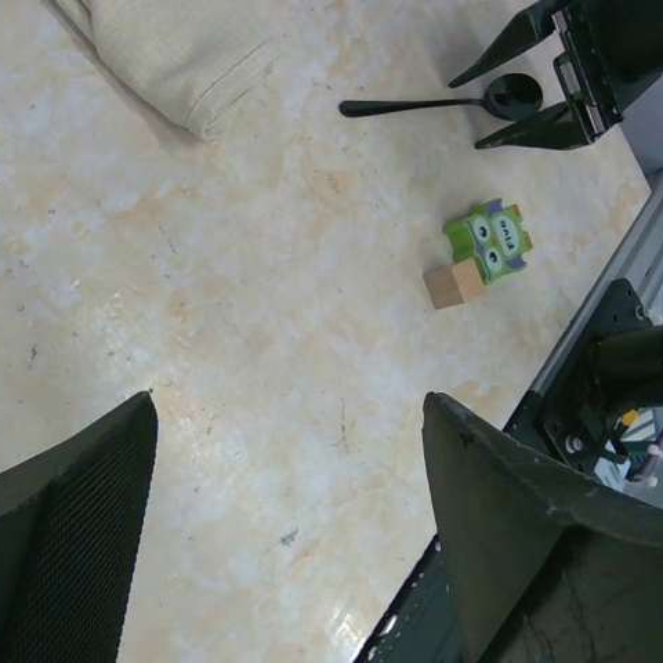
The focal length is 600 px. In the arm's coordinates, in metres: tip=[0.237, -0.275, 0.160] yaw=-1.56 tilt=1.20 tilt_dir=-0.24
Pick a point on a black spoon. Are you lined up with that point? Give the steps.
Black spoon: pixel (427, 104)
Where the gripper would land, going straight down: (114, 442)
Error right in the picture ≈ 0.203 m
Error up in the picture ≈ 0.248 m
Picture right, in the arm's axes = (cos(yaw), sin(yaw)) = (cos(-1.56), sin(-1.56)) = (0.011, -1.000)
Picture up, in the arm's axes = (-sin(yaw), cos(yaw)) = (1.000, 0.011)
Move = error right * picture right + error up * picture up = 0.203 * (0.011, -1.000) + 0.248 * (1.000, 0.011) = (0.250, -0.200) m
Target = tip + move = (0.237, -0.275) + (0.250, -0.200) = (0.487, -0.475) m
Distance to move = sqrt(0.250^2 + (-0.200)^2) = 0.320 m
Lined up (within 0.02 m)? 0.320 >= 0.02, so no
